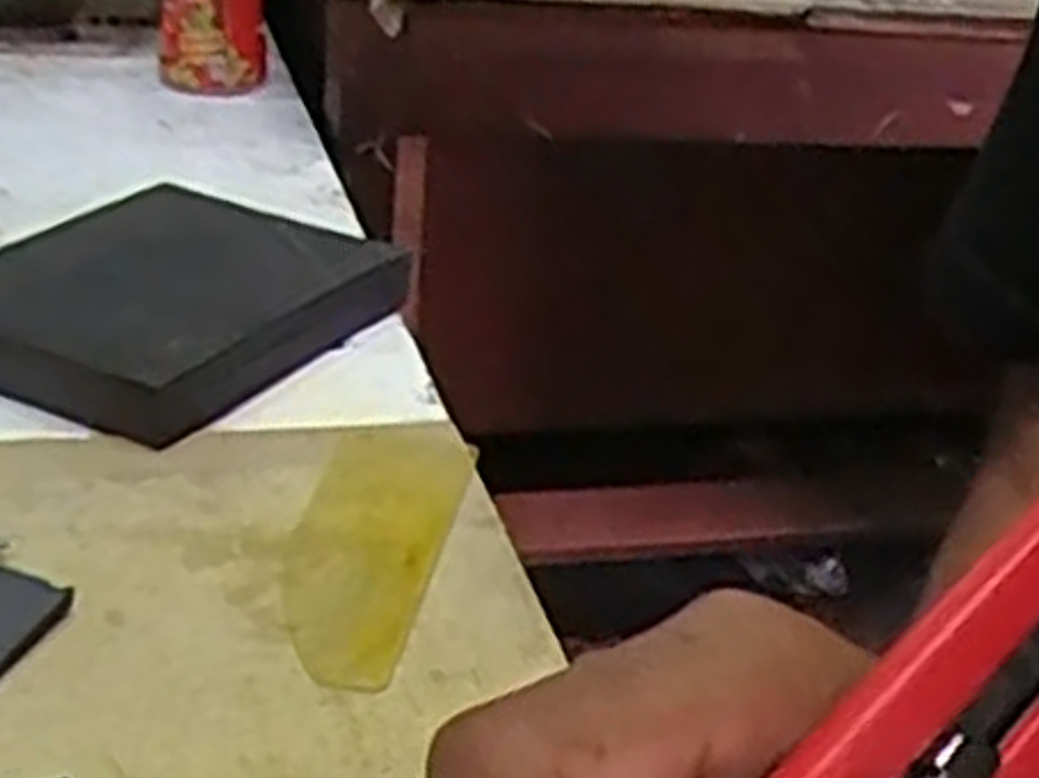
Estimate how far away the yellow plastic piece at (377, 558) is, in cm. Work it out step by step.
Edge pixels: (424, 428), (321, 686)
Real span: about 7.7 cm
Span in pixels = sqrt((424 - 321)^2 + (686 - 428)^2) = 278 px
Focal length: about 1500 px
Depth = focal length * real span / span in pixels = 1500 * 7.7 / 278 = 41.5 cm
